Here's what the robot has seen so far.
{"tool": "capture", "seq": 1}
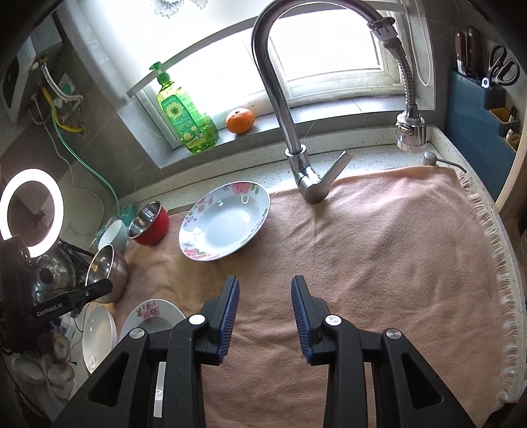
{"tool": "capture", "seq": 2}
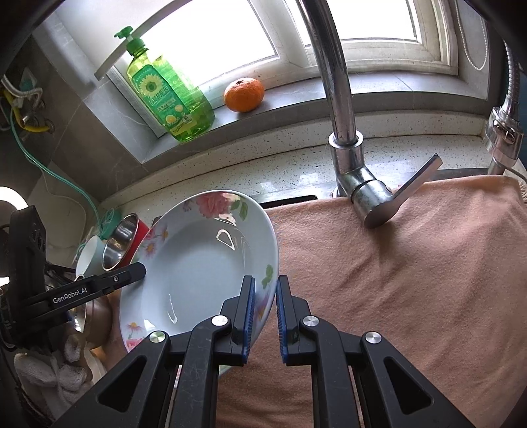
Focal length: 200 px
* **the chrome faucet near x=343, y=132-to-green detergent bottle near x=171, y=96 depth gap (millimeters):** 104
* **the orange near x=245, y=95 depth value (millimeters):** 284
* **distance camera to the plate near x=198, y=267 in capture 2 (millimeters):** 181
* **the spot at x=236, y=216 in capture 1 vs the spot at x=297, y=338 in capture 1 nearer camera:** spot at x=297, y=338 in capture 1
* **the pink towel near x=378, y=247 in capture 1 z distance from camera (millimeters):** 237
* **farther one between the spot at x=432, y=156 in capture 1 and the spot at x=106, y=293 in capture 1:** spot at x=432, y=156 in capture 1
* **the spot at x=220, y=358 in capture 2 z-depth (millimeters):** 64
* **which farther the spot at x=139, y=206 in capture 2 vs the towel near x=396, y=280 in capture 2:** spot at x=139, y=206 in capture 2
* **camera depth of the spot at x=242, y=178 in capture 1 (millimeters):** 504
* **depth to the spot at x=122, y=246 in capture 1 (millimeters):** 451
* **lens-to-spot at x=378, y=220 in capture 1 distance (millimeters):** 257
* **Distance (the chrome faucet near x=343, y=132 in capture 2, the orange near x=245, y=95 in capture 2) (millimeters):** 209
